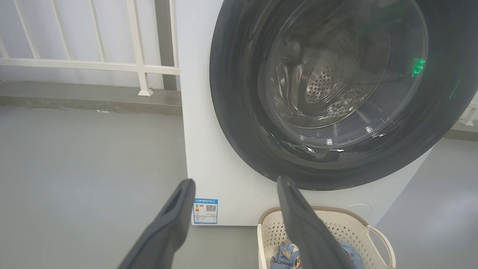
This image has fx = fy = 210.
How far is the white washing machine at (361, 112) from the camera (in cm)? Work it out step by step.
Real span: about 51.7 cm
Edge pixels: (183, 112), (462, 112)
Span in pixels = 462 - 183 = 279 px
Distance = focal length * real span / span in pixels = 210 * 51.7 / 279 = 38.9 cm
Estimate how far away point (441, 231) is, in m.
0.68
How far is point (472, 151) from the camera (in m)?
1.17
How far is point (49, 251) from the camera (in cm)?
49.9
